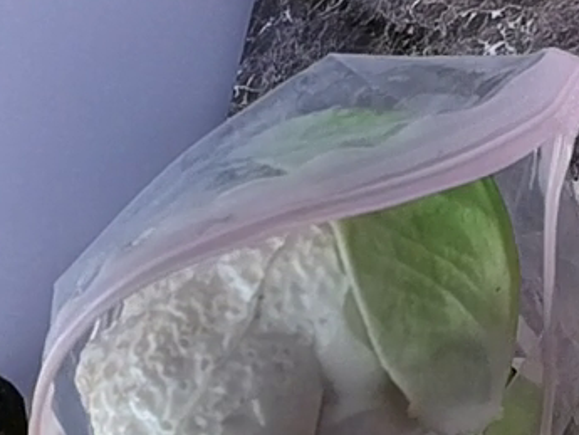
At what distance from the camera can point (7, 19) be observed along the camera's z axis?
605 millimetres

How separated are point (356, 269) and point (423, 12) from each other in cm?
40.1

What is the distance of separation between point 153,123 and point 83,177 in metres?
0.113

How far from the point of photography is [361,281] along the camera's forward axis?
83 millimetres

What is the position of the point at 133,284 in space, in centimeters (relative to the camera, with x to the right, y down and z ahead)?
(-2.6, 1.1, 9.3)

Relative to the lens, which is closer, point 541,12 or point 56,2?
point 541,12

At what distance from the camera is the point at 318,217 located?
8.6 cm

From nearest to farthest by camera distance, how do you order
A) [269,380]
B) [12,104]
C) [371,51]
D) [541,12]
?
[269,380], [541,12], [371,51], [12,104]

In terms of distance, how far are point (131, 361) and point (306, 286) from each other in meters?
0.028

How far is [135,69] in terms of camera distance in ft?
2.260

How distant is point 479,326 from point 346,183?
0.105 feet

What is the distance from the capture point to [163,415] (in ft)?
0.247

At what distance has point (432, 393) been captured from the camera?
85 millimetres

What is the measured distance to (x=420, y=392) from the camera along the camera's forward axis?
8.4cm

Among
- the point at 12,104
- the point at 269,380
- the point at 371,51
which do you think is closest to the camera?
the point at 269,380

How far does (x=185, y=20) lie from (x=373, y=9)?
32.5cm

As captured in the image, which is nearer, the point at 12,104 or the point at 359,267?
the point at 359,267

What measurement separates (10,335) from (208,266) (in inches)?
24.19

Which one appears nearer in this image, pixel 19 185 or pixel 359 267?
pixel 359 267

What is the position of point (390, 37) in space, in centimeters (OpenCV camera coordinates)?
(8.6, -14.9, 46.2)

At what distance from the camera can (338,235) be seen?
0.085 meters

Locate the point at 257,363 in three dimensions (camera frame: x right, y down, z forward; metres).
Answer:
(-0.004, 0.020, 0.078)

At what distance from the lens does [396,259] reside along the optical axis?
0.086 metres
